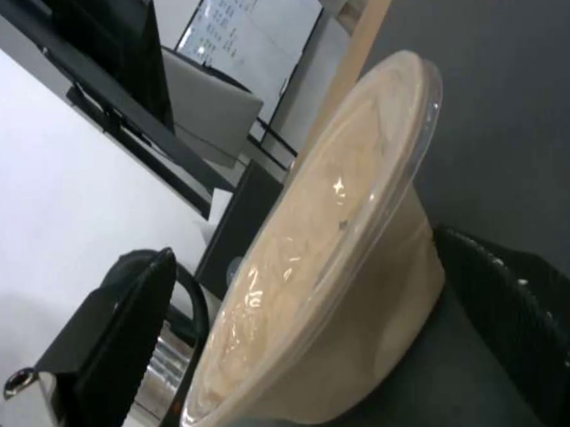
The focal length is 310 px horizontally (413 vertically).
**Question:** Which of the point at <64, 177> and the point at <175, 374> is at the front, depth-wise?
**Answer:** The point at <175, 374>

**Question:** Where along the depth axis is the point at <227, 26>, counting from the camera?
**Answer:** 289.6 cm

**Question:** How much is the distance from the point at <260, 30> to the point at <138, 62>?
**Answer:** 237.5 cm

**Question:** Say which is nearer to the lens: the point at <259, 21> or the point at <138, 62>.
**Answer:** The point at <138, 62>

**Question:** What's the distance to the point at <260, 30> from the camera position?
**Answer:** 297.2 cm

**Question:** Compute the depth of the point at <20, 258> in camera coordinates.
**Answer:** 60.9 cm

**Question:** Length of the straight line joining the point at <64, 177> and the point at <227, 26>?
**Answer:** 259.1 cm

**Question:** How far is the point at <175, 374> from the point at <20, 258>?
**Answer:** 37.7 cm

